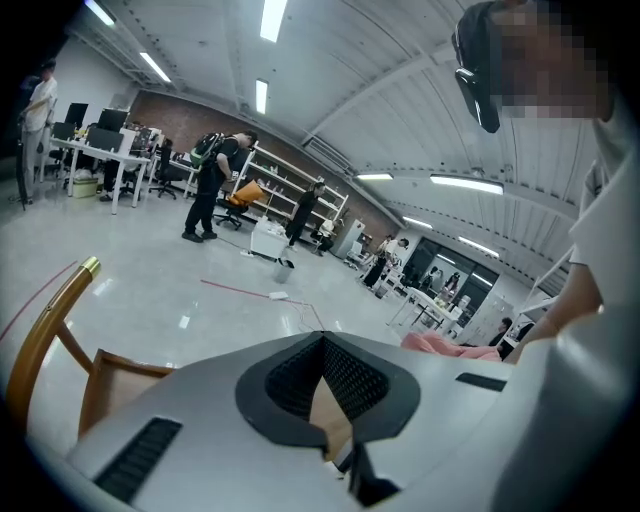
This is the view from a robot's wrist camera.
- farther object (the spot at <259, 291> | the spot at <357, 273>): spot at <357, 273>
- farther object (the spot at <408, 232> | the spot at <446, 260>): spot at <408, 232>
- farther object (the spot at <181, 284> | the spot at <399, 169>): spot at <399, 169>
